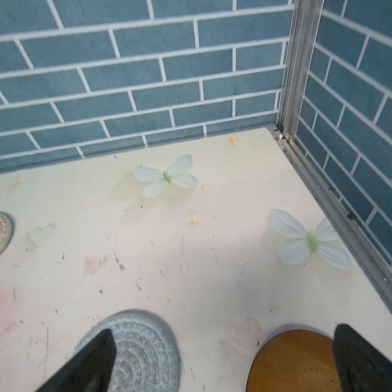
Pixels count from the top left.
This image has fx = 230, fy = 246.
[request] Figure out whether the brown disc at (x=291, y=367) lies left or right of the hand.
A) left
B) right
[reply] B
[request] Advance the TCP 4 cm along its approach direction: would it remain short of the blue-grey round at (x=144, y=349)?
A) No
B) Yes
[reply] B
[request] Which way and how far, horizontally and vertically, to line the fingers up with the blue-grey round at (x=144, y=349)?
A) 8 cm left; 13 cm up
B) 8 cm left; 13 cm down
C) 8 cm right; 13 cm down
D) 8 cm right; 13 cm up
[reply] B
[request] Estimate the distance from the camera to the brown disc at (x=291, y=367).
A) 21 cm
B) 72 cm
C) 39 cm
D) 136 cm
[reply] A
